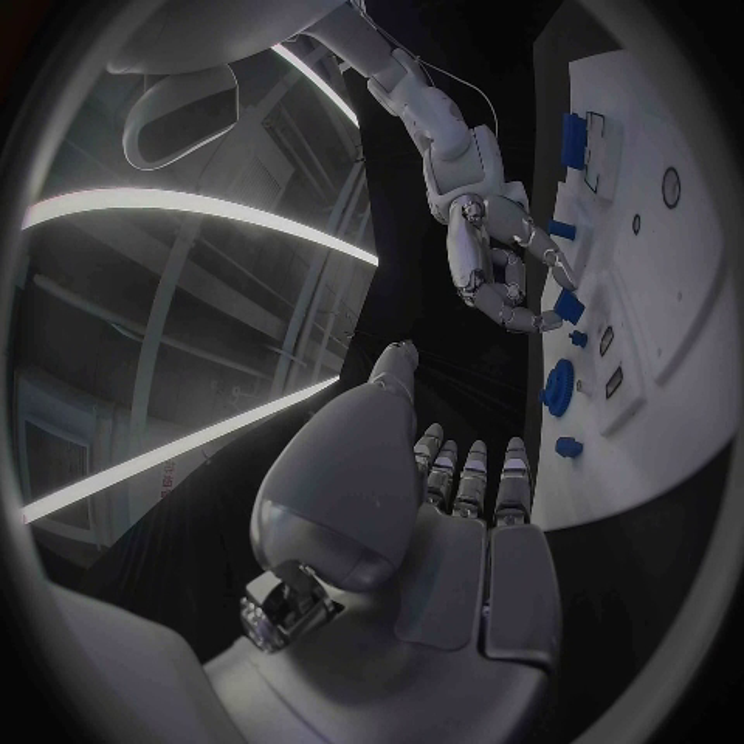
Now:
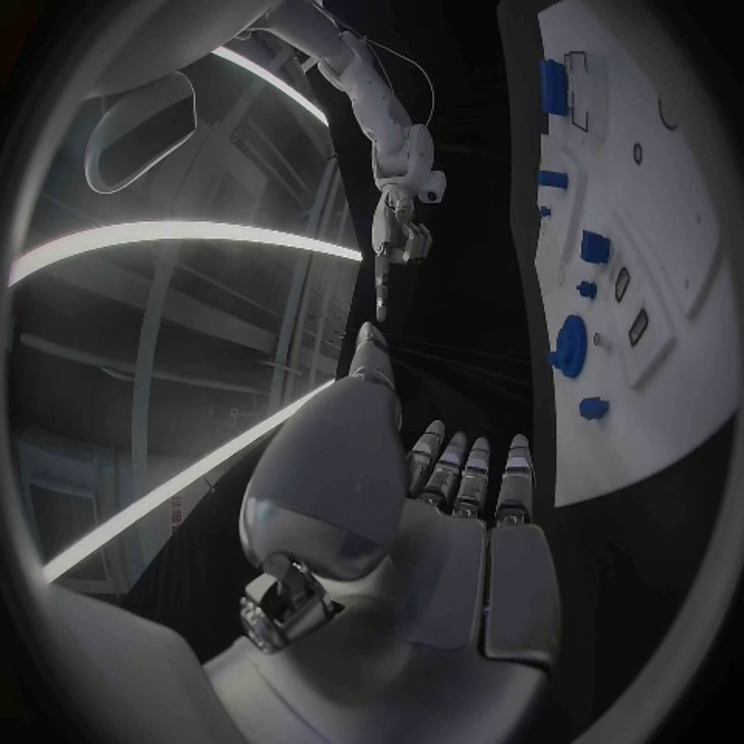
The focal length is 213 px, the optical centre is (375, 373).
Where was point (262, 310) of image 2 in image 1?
[275, 297]
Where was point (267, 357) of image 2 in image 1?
[275, 343]
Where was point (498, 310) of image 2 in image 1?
[504, 338]
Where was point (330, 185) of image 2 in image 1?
[355, 186]
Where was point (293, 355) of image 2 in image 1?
[300, 346]
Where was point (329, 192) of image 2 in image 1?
[353, 193]
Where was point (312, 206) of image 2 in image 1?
[335, 204]
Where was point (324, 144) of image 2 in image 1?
[353, 145]
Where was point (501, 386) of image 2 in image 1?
[499, 412]
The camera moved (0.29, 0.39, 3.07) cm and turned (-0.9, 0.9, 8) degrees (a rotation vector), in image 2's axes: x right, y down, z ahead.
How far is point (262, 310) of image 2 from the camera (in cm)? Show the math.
In image 1: (275, 297)
Lens distortion: too large to triangulate
Depth by eye ≈ 217.3 cm
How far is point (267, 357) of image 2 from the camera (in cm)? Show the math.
In image 1: (275, 343)
Lens distortion: too large to triangulate
Depth by eye ≈ 226.2 cm
